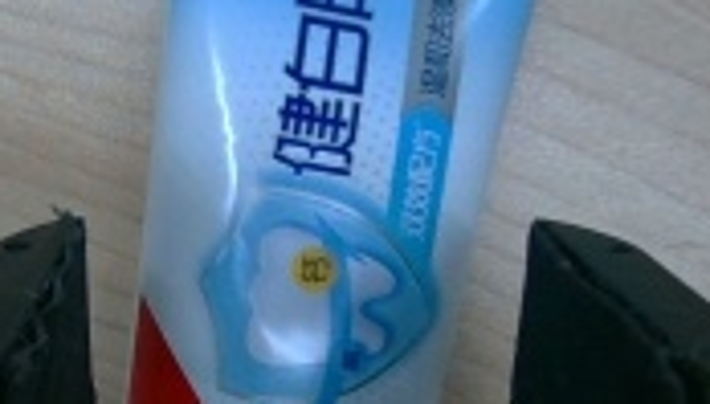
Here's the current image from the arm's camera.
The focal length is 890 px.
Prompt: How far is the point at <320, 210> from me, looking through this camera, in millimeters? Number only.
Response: 113

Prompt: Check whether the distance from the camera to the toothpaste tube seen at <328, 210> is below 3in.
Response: nope

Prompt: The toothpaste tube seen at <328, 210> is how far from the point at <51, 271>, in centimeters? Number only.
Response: 3.9

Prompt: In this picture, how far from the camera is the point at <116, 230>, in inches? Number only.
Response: 5.2

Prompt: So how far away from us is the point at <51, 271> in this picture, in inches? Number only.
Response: 3.3

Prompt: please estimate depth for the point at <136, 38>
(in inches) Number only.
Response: 5.1

